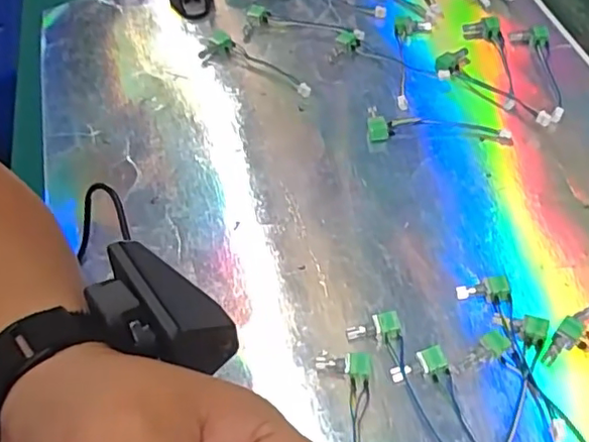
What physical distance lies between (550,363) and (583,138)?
0.543 ft

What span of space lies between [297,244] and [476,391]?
129mm

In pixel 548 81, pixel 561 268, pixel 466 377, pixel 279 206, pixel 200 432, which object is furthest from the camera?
pixel 548 81

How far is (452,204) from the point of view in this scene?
0.362 meters

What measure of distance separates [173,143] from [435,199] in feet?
0.578

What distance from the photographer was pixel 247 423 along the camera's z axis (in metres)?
0.187

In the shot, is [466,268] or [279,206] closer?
[466,268]

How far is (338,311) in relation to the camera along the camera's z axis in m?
0.325

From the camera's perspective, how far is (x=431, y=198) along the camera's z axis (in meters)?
0.364

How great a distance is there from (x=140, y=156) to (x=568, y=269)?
27.4 centimetres

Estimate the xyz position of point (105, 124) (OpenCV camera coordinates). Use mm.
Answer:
(-130, -66, 423)

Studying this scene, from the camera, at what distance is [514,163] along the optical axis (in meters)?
0.375

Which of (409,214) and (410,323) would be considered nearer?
(410,323)

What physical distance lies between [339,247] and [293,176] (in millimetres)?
63

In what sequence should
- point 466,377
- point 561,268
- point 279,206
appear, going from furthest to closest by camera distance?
point 279,206 → point 561,268 → point 466,377

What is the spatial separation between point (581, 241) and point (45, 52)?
40.4 cm

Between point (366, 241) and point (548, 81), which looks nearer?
point (366, 241)

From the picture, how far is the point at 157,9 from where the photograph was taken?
494 millimetres

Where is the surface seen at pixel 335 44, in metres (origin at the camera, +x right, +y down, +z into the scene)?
(0.031, -0.132, 0.448)

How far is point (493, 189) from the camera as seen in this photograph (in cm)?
36.4

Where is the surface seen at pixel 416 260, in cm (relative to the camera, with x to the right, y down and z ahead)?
(6.9, 2.3, 33.9)

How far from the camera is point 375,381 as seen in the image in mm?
293

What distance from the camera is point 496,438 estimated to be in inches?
10.77
